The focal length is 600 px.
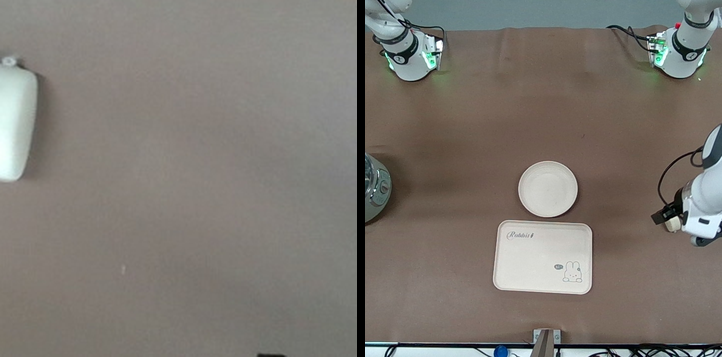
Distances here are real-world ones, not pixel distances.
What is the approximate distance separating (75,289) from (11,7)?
17.3 cm

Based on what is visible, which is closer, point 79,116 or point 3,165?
point 3,165

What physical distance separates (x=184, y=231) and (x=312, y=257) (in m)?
0.079

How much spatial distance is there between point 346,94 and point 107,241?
162mm

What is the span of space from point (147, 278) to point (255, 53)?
0.149m

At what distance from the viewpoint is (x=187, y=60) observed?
0.335m

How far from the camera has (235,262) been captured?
0.370 m

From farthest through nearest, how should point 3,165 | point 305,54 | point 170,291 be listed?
point 170,291 > point 305,54 > point 3,165

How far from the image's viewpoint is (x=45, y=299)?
1.212 feet

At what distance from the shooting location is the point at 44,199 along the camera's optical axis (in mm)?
352

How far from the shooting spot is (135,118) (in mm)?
342

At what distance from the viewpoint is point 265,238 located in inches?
14.47

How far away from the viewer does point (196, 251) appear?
36.7cm

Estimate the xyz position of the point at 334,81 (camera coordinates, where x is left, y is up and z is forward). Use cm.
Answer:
(-8.6, 5.5, 34.4)

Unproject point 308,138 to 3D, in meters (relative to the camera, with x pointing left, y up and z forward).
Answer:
(-0.073, 0.023, 0.352)

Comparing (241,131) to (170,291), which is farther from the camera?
(170,291)

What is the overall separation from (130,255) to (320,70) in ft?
0.505

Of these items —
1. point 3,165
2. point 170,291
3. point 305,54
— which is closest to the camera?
point 3,165

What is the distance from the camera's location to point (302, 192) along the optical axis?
361 mm

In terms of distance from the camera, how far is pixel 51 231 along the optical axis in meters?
0.357

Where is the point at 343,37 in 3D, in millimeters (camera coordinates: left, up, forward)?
(-90, 78, 338)

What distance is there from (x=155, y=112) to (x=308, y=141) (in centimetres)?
8.9
